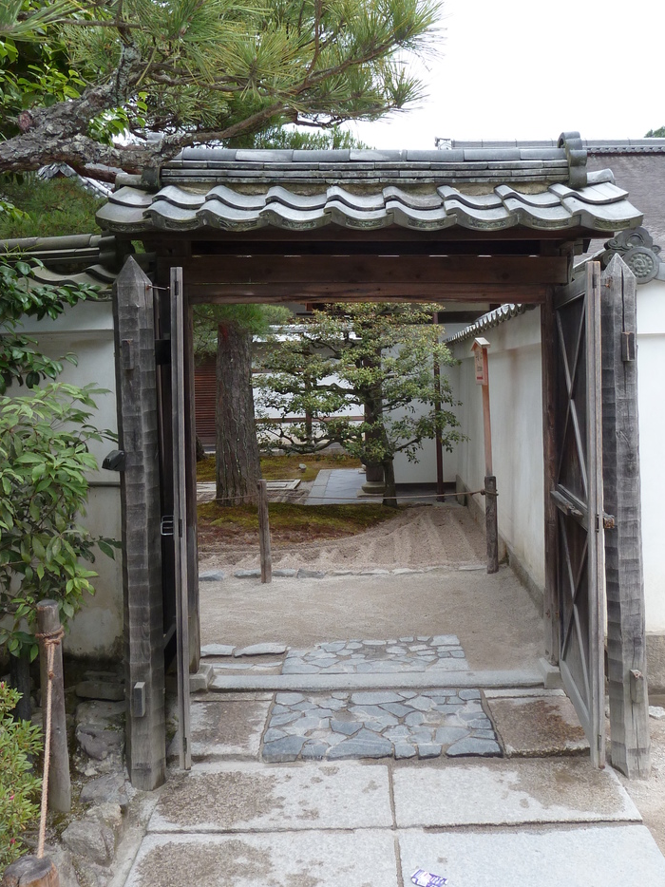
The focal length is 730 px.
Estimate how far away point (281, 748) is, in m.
4.20
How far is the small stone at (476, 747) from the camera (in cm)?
414.1
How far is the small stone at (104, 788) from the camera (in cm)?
369.9
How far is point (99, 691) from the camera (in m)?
4.55
